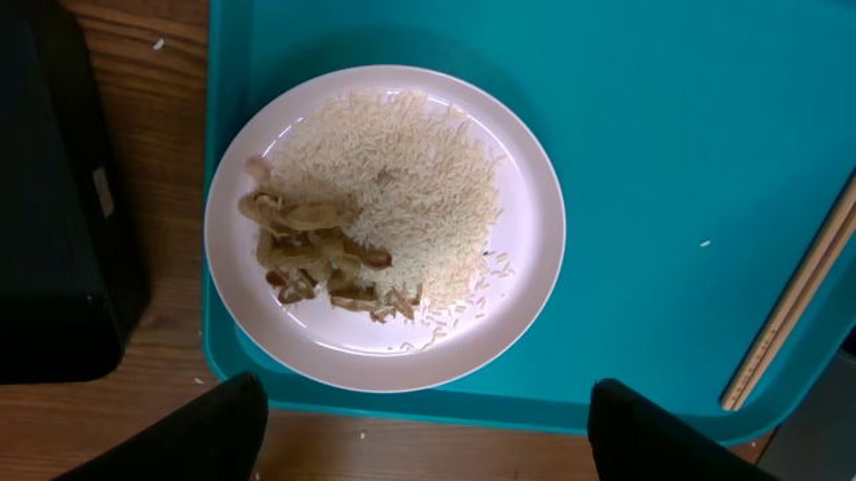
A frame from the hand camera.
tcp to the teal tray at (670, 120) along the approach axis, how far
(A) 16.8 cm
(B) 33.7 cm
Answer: A
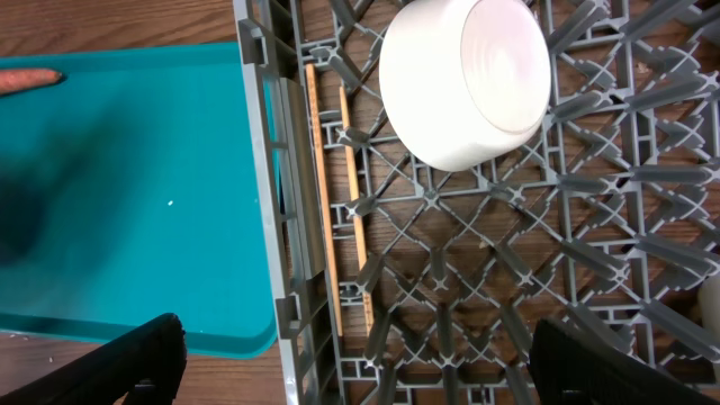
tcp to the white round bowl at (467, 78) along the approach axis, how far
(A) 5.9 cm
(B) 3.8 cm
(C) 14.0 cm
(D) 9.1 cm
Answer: C
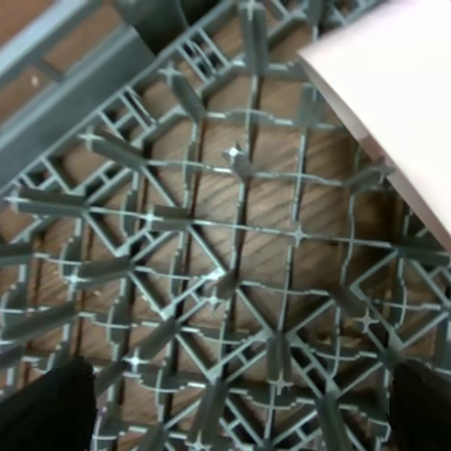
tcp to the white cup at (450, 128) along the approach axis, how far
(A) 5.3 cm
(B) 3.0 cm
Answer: A
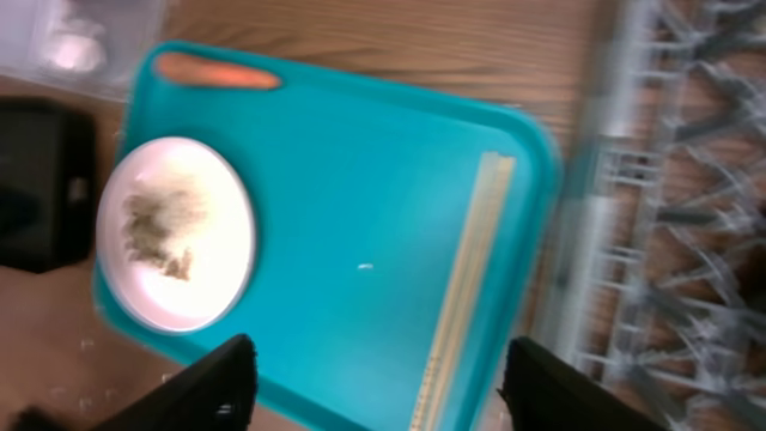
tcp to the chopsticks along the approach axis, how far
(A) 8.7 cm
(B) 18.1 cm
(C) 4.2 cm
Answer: B
